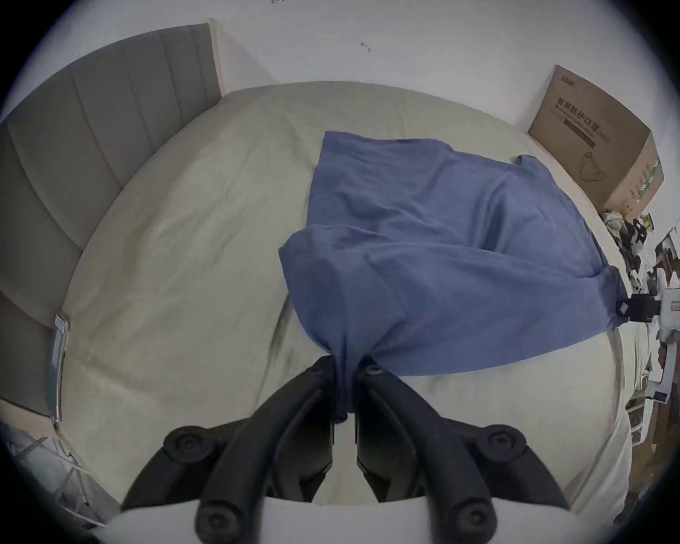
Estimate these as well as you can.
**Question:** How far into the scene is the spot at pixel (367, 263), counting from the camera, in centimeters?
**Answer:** It's 15.7 centimeters away.

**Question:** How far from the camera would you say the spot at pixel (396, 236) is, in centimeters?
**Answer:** That's 20.4 centimeters.

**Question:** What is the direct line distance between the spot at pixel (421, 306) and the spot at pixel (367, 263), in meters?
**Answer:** ~0.051 meters

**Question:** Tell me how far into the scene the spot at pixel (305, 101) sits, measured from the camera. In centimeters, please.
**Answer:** Maybe 44.2 centimeters.

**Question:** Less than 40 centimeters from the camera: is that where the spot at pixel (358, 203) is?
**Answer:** Yes.

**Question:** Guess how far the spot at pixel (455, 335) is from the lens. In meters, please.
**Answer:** The depth is 0.149 meters.

